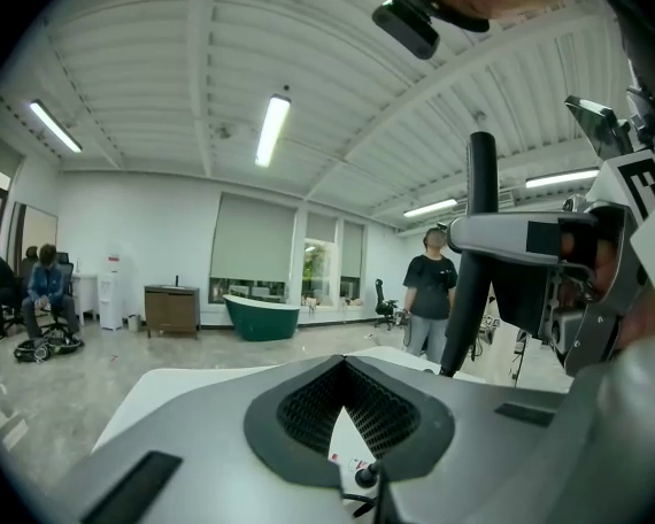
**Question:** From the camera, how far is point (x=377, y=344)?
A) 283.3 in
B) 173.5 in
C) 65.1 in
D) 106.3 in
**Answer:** D) 106.3 in

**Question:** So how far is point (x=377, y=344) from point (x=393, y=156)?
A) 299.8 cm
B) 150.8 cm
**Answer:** A) 299.8 cm

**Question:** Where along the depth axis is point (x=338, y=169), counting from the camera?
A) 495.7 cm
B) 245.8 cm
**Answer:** B) 245.8 cm

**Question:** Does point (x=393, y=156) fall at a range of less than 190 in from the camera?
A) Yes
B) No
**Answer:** A) Yes

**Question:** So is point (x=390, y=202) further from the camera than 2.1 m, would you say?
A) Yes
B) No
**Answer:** A) Yes

